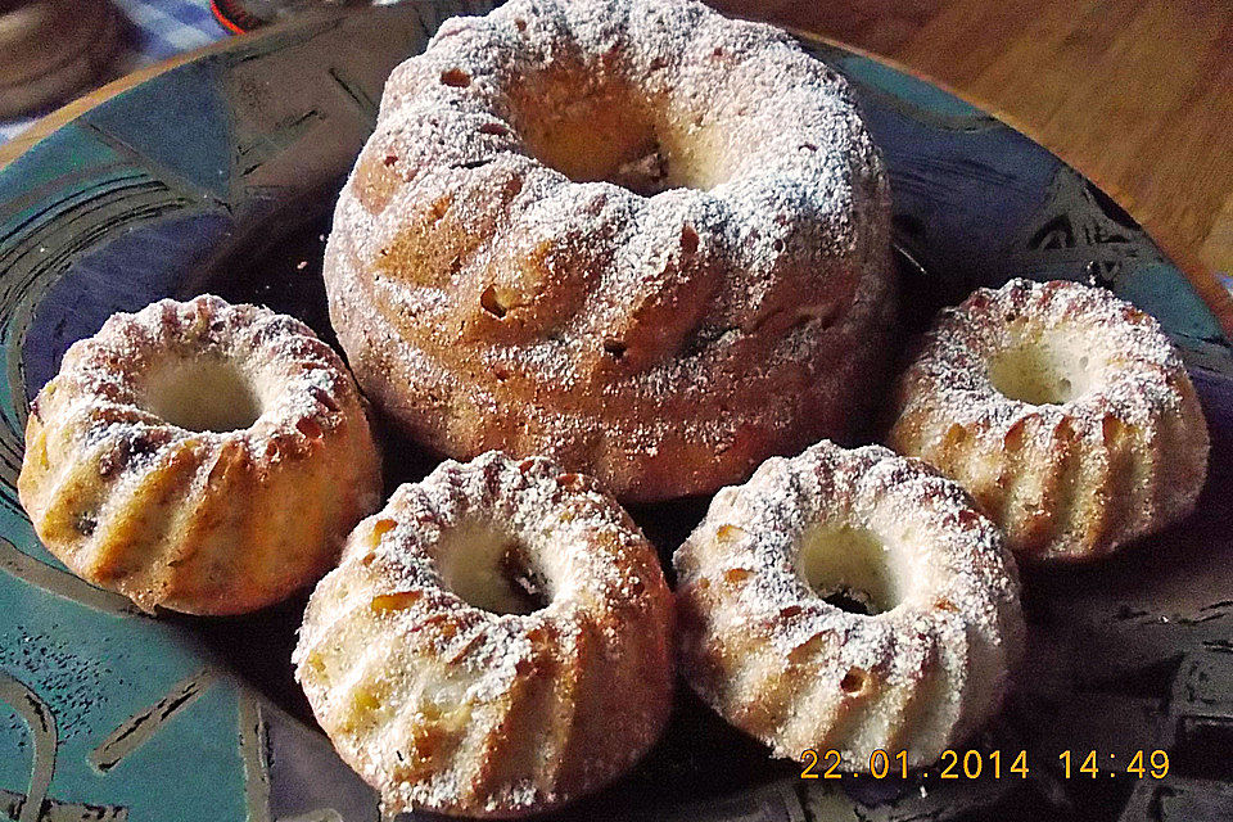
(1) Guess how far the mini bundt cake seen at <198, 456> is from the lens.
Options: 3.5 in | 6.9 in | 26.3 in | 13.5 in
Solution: 13.5 in
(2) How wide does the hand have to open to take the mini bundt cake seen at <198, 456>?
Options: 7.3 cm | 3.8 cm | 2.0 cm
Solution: 7.3 cm
